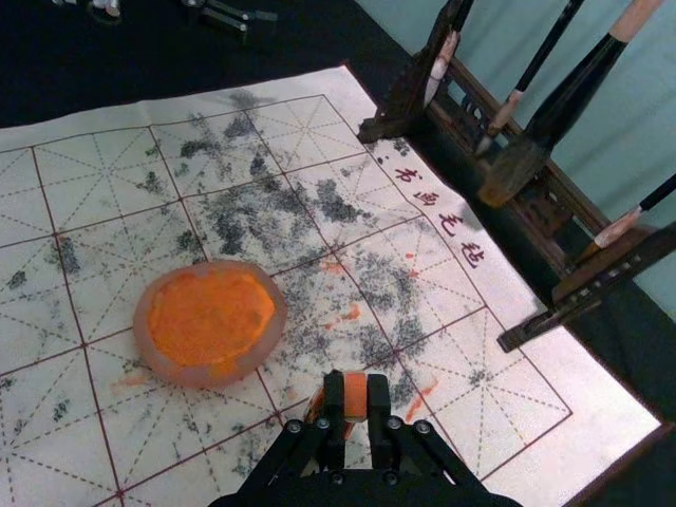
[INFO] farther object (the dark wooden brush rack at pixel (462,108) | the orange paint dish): The dark wooden brush rack
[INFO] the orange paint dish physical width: 0.10 m
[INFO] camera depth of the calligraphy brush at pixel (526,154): 0.30 m
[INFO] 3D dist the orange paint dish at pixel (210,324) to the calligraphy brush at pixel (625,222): 0.28 m
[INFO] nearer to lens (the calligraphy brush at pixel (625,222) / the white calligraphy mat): The calligraphy brush
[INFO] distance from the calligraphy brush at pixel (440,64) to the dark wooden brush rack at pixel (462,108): 0.04 m
